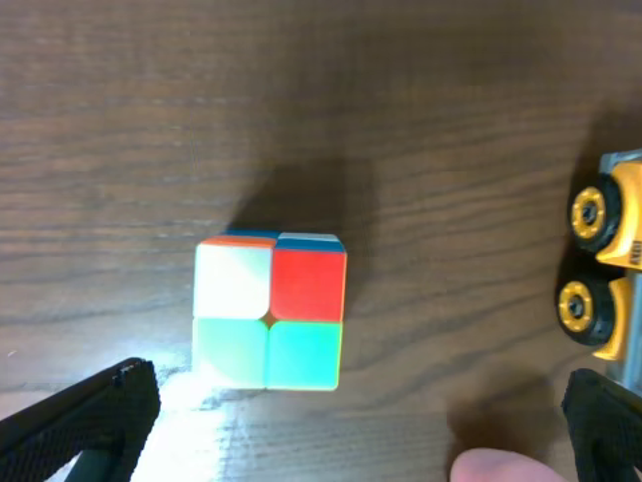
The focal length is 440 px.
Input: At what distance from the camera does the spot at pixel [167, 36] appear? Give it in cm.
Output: 18.6 centimetres
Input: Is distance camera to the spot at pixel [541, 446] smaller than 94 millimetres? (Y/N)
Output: N
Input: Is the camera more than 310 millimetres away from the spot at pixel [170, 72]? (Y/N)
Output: N
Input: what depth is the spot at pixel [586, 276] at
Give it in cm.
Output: 18.1 centimetres
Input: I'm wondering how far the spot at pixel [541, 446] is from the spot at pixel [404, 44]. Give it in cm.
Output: 20.6 centimetres
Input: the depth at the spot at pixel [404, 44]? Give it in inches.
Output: 7.4 inches
